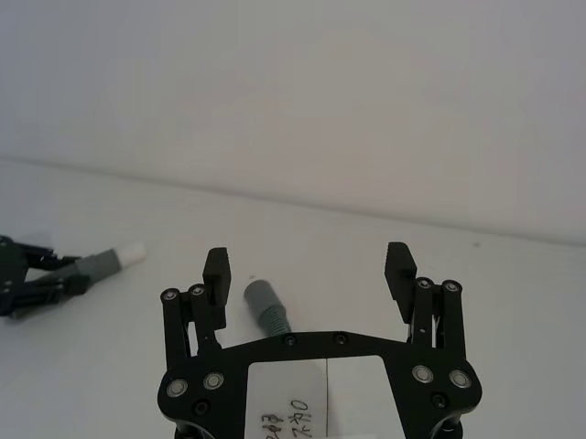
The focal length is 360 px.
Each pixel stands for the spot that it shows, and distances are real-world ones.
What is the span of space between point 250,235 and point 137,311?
157mm

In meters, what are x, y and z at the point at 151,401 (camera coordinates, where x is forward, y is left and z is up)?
(0.269, 0.108, -0.138)

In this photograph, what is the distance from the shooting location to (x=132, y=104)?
18.28 inches

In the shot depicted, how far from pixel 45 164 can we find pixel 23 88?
11.8 cm

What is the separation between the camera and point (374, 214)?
0.49 meters

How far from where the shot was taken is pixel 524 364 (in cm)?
31.4

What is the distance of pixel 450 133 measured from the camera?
41.5 centimetres

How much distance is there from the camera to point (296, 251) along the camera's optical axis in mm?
425

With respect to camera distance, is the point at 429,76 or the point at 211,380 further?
the point at 429,76

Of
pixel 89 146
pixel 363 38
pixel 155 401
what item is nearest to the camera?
pixel 155 401

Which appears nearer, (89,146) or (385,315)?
(385,315)

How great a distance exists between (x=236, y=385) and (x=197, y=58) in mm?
401

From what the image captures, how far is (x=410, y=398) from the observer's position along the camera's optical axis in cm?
10.2

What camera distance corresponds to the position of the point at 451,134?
0.41 meters

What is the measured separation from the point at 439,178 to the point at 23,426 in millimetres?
464

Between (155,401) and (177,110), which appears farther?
(177,110)

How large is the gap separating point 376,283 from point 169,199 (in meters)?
0.30

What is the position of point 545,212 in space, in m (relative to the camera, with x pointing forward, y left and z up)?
(0.447, -0.314, 0.008)

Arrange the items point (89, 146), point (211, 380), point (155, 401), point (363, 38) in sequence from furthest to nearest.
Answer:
1. point (89, 146)
2. point (363, 38)
3. point (155, 401)
4. point (211, 380)

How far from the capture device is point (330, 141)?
445 millimetres

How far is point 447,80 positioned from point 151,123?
366 mm

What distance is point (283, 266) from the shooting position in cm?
40.2

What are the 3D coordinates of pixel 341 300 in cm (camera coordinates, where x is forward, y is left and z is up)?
(36.5, -4.8, -8.2)
